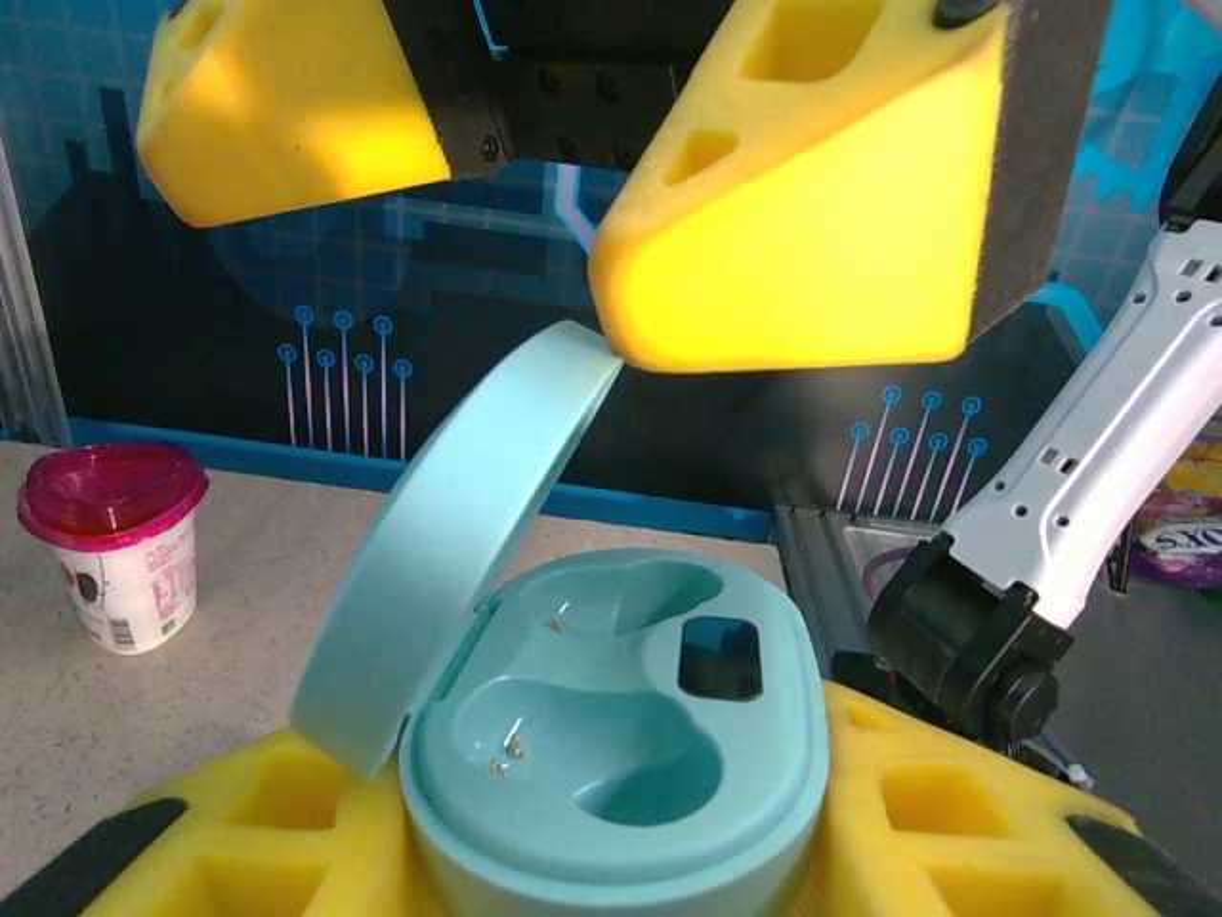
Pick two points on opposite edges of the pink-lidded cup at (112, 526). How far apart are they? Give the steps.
Actual span ≈ 12.5 cm
Endpoints: (112, 446), (112, 650)
Apparent span = 650 - 446 = 204 px
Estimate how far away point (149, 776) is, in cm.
38.5
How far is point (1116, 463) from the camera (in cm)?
33.7
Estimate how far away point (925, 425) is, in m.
0.672
